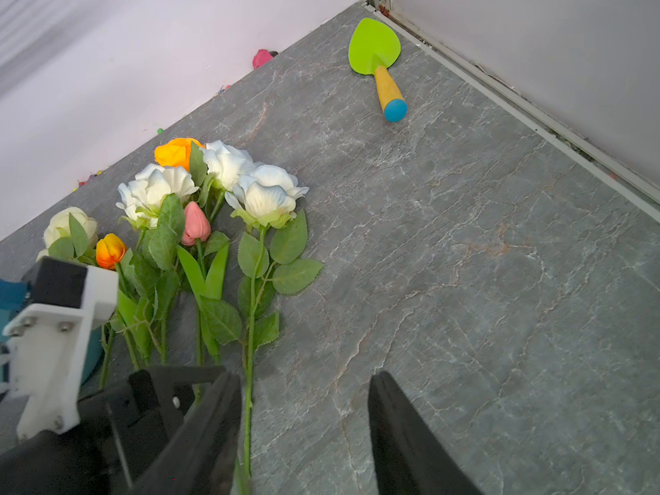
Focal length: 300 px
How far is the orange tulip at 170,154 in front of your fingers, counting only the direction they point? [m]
0.336 m

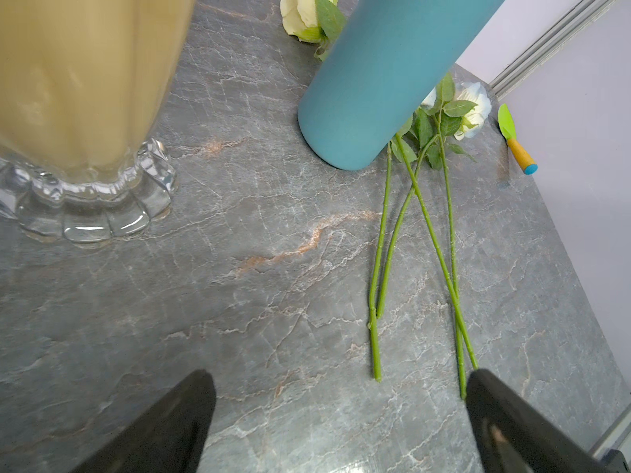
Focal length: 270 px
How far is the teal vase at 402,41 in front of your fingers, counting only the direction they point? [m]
0.165 m

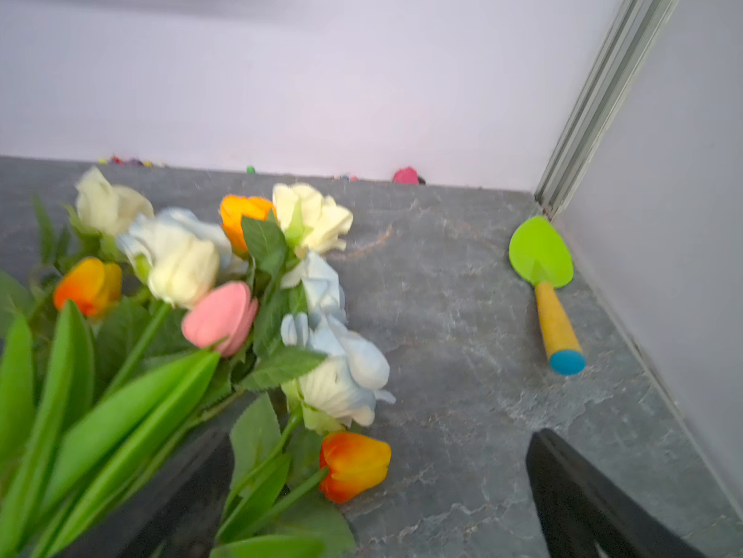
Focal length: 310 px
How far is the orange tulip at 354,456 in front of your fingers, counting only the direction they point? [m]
0.054 m

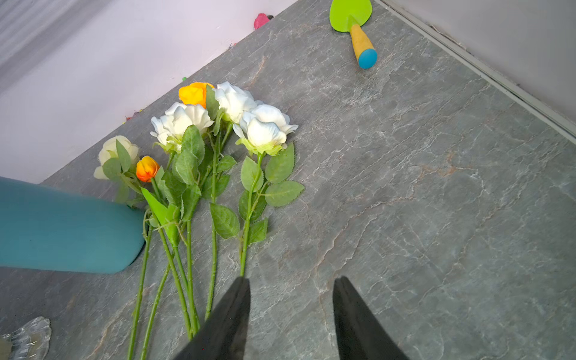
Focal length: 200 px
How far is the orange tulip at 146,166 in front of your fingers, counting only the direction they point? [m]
0.237 m

